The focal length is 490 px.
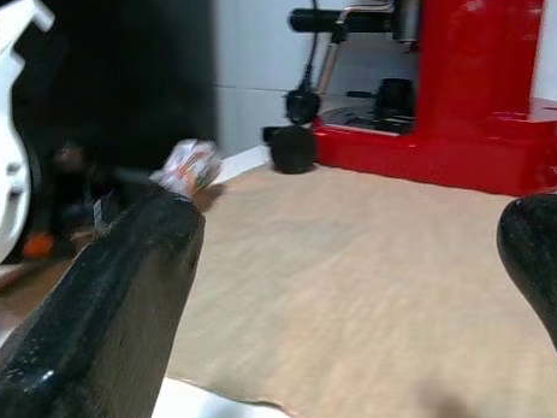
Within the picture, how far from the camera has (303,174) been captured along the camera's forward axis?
18.72 inches

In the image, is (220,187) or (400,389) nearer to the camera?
(400,389)

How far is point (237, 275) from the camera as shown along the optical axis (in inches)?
11.07

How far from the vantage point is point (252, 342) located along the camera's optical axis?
22.2 cm

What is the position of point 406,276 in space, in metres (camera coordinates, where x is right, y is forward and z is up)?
(0.073, 0.278, -0.039)

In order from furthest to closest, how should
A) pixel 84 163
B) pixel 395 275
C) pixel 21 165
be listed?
pixel 395 275 > pixel 84 163 > pixel 21 165

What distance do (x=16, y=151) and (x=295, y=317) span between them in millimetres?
139

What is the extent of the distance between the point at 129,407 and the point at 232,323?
16.7cm

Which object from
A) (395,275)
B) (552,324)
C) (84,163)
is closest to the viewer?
(552,324)

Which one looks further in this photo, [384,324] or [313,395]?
[384,324]

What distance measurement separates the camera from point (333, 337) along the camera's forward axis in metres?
0.224

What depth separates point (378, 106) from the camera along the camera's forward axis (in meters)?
0.588

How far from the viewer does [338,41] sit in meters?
0.516

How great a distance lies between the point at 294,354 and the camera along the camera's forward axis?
0.214 metres

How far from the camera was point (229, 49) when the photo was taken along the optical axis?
2.441 ft

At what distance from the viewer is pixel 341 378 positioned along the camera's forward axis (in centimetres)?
19.9

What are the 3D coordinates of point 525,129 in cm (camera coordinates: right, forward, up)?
(21.6, 40.8, 6.9)

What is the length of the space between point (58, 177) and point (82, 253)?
14.9 cm

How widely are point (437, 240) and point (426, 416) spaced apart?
0.165 meters

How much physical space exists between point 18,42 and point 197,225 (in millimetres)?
148

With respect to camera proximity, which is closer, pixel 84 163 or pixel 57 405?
pixel 57 405

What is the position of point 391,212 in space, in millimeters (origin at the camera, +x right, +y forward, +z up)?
(89, 377, -3)

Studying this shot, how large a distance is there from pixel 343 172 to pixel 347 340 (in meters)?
0.275
